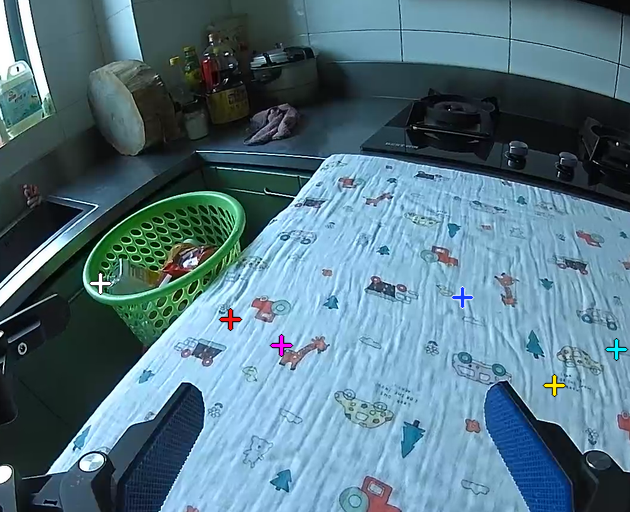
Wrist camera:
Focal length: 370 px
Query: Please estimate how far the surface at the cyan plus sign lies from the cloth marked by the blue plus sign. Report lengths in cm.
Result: 17.8
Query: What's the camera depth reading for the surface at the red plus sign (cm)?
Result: 38.1
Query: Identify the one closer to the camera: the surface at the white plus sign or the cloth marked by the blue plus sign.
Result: cloth marked by the blue plus sign
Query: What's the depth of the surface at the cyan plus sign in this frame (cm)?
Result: 26.2
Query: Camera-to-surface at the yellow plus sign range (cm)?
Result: 25.4
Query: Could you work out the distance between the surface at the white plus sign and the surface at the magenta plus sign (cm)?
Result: 34.3
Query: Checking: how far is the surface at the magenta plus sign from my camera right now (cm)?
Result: 34.3
